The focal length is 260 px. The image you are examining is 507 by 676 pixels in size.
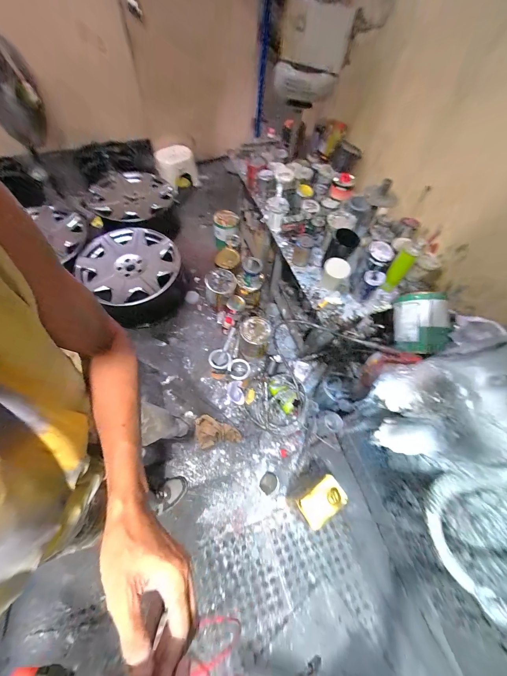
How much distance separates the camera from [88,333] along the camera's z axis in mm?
337

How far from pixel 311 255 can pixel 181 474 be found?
1161 mm

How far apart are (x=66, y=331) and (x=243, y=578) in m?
1.230

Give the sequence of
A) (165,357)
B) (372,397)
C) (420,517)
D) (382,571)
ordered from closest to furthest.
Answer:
(372,397) → (420,517) → (382,571) → (165,357)

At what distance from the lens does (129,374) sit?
1.150ft

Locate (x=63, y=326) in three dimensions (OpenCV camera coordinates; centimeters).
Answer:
(-24.0, -1.4, 32.3)

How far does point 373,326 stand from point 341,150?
33.69 inches

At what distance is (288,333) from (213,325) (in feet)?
1.524

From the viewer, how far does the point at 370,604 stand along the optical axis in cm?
101.8

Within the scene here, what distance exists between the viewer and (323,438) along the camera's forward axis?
4.191ft

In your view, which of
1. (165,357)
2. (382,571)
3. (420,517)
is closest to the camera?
(420,517)

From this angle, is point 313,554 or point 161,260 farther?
point 161,260

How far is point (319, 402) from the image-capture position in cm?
134.2

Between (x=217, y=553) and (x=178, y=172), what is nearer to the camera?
(x=217, y=553)

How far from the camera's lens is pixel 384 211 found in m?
1.123

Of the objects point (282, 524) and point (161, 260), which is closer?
point (282, 524)

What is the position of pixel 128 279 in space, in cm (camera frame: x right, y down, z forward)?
(-70.8, -33.0, 144.7)

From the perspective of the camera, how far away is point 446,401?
1.547 ft

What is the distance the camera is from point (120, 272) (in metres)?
1.449

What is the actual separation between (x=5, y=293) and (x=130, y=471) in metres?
0.214

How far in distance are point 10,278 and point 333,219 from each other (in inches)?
43.65

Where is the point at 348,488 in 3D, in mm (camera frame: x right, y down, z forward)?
(433, 686, 1171)

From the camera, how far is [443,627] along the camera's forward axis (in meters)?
0.844
